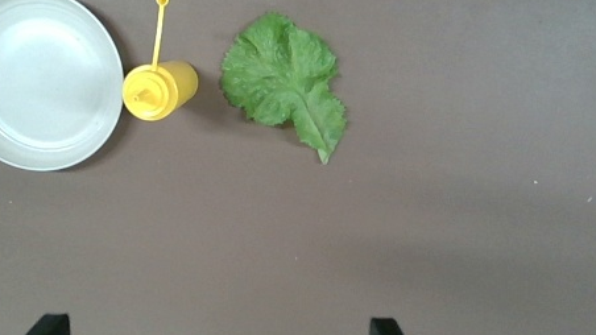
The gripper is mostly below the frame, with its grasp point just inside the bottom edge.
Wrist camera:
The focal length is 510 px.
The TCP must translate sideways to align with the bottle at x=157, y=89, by 2.7 inches to the left.
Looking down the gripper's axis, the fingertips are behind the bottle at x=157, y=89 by 10.4 inches.
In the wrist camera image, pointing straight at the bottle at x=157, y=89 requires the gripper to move up.
